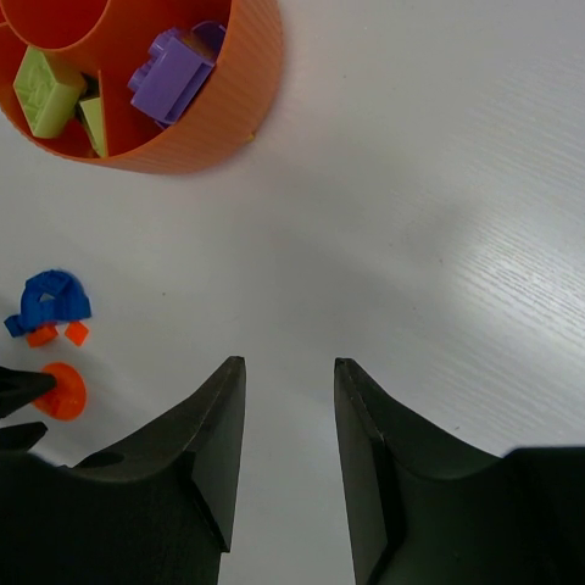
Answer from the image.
Q1. Reading the camera's view from left to right, is the gripper reached after the orange round lego at 62,402?
(a) no
(b) yes
A1. b

Q2. In the camera image, if the gripper moves a little to the right, is it moving toward or away from the orange round lego at 62,402?
(a) toward
(b) away from
A2. b

